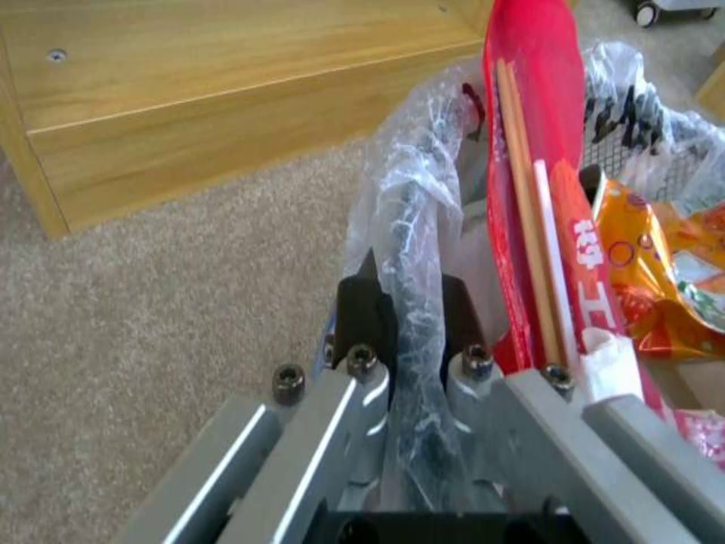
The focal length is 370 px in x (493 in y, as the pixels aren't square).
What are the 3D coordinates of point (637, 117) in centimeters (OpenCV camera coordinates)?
(15.7, -6.7, 20.6)

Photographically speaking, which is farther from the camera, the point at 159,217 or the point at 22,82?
the point at 159,217

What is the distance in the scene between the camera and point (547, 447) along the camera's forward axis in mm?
71

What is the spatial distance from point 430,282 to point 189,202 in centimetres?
36.9

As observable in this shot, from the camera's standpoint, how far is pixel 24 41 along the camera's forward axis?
0.322 meters

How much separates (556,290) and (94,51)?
41.3cm

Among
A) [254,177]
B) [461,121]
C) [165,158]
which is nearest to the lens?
[461,121]

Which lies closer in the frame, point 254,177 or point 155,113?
point 155,113

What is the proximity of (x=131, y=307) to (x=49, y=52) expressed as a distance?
183mm

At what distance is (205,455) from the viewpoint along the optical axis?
7.1 cm

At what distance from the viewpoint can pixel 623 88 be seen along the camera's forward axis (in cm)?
20.3

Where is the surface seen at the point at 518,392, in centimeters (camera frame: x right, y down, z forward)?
(3.4, 1.9, 7.9)

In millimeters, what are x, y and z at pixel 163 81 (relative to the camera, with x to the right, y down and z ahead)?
(-187, -138, 346)

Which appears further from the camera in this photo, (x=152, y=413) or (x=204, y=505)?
(x=152, y=413)

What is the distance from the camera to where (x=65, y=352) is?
311 millimetres

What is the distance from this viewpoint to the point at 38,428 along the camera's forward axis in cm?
28.2

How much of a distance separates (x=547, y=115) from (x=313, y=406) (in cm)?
13.5

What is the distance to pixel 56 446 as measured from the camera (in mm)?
280

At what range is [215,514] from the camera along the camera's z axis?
6.8cm

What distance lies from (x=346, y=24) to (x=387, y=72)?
7.4 cm

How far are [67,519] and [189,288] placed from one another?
0.165m

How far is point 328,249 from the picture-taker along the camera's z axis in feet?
1.421

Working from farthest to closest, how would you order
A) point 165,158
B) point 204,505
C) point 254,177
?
point 254,177
point 165,158
point 204,505
